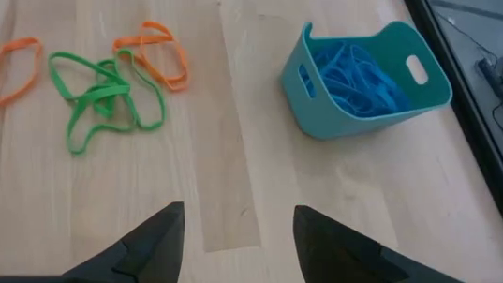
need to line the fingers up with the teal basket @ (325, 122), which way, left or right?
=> right
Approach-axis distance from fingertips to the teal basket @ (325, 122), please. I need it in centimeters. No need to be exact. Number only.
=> 16
